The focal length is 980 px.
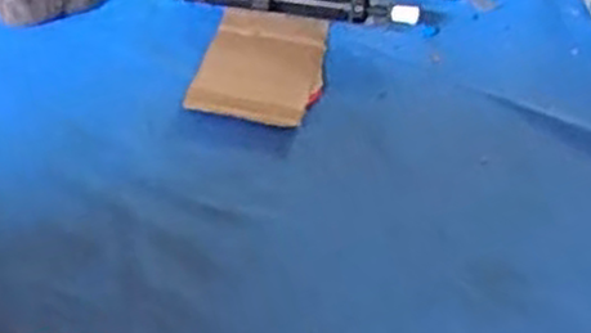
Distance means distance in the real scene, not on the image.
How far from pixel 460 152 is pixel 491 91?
0.063 metres

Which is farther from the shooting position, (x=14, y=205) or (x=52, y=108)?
(x=52, y=108)

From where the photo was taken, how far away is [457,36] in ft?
2.090

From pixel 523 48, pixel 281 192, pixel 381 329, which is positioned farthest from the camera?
pixel 523 48

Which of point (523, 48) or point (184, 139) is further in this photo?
point (523, 48)

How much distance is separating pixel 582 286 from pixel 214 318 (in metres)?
0.174

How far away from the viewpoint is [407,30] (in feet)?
2.025

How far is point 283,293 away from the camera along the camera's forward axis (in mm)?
458

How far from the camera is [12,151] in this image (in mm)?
510

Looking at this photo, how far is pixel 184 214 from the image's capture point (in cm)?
49.3

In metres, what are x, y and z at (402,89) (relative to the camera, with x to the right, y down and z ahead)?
(0.062, -0.046, 0.586)

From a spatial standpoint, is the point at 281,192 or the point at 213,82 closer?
the point at 281,192

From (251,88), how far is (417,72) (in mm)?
105

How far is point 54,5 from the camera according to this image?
0.603 metres

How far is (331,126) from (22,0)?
0.211 meters

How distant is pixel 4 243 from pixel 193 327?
0.339ft

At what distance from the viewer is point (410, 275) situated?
0.475 m

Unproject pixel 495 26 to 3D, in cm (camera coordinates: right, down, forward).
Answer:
(12.8, -9.1, 64.9)

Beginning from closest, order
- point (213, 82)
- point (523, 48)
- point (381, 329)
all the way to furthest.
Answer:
point (381, 329)
point (213, 82)
point (523, 48)

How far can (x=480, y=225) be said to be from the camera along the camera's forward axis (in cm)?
50.4

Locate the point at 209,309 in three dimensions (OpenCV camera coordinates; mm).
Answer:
(-40, 65, 450)

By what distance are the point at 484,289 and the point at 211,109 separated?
0.179 meters

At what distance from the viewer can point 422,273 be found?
0.478m
